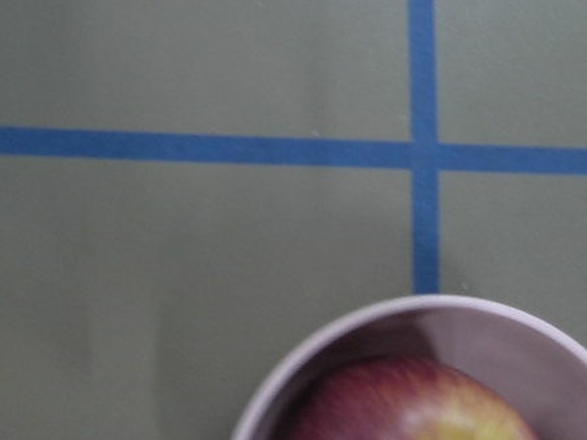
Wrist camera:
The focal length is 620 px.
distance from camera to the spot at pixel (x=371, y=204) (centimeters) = 22.5
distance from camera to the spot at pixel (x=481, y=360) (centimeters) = 20.6
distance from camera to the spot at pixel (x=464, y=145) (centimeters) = 22.8
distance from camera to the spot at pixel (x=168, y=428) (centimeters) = 21.8
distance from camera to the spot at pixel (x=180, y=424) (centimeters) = 21.9
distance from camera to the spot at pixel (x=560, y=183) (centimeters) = 22.9
